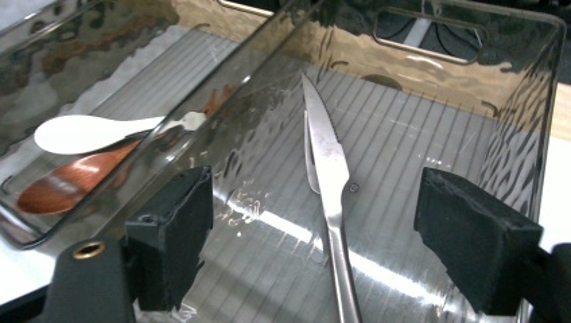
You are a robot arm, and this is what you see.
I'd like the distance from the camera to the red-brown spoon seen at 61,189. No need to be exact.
8in or so.
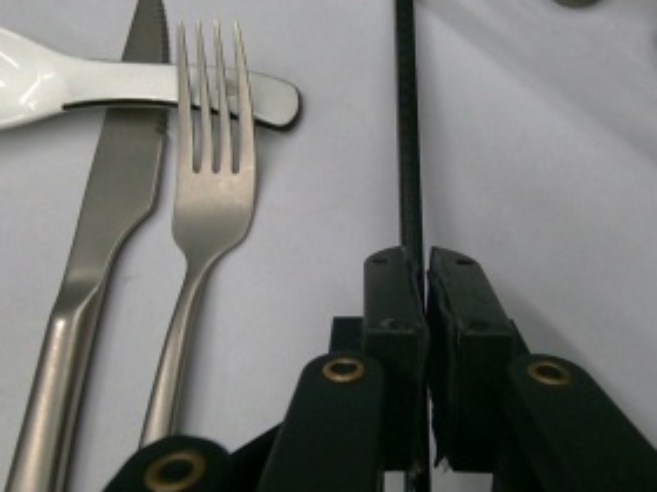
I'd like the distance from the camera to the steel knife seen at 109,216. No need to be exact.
6in or so.
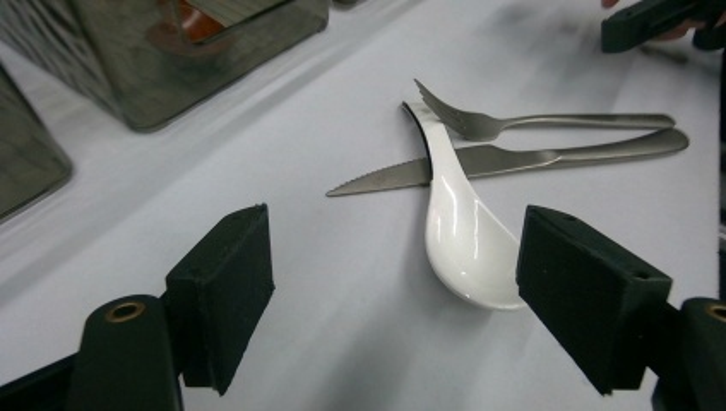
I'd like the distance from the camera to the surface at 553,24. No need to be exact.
12in or so.
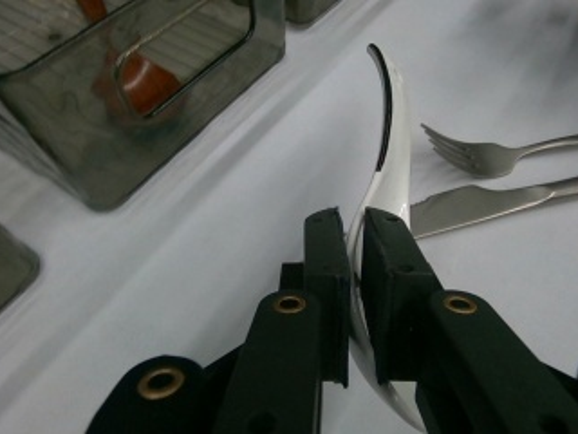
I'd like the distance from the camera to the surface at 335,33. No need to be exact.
10in or so.
